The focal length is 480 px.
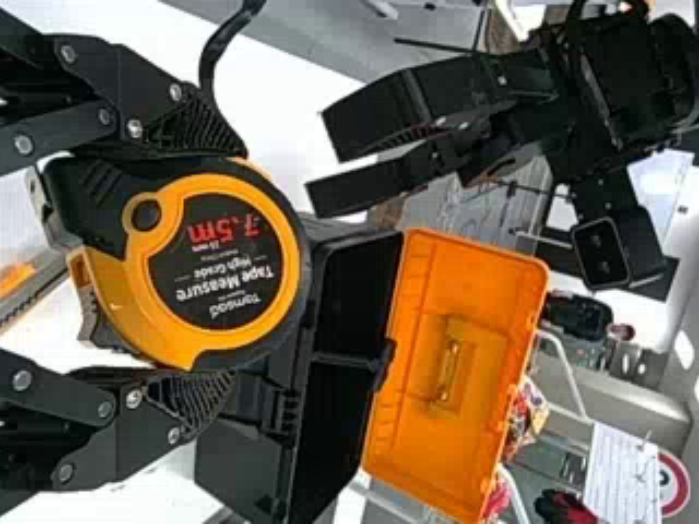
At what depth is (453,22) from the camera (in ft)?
8.099

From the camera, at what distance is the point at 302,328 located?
44.6 centimetres

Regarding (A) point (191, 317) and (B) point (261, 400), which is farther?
(B) point (261, 400)

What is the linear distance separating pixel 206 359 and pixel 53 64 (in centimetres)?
9.2

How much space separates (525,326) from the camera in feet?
1.770

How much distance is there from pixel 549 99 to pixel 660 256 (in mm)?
120

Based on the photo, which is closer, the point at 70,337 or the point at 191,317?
the point at 191,317

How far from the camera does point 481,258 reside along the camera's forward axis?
1.895ft

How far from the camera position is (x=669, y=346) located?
5475 mm

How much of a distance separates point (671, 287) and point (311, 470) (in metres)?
6.203

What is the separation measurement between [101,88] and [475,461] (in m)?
0.619

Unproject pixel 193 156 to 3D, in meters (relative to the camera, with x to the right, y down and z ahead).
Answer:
(-0.051, -0.035, 0.162)

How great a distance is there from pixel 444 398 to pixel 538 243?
18.729 ft

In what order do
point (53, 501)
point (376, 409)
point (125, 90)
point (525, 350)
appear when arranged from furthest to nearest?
1. point (376, 409)
2. point (525, 350)
3. point (53, 501)
4. point (125, 90)

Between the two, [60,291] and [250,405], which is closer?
[60,291]

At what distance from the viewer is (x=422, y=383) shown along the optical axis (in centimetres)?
64.6

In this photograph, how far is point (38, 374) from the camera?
0.376 ft

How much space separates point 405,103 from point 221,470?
19.42 inches

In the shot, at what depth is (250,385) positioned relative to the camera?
0.488 meters

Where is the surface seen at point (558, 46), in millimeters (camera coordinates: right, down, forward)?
(125, -129, 272)

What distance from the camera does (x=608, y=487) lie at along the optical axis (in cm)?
124.2

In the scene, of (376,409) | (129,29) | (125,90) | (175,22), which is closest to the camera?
(125,90)

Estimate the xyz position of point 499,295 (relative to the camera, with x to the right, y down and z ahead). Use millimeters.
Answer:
(184, 42, 570)
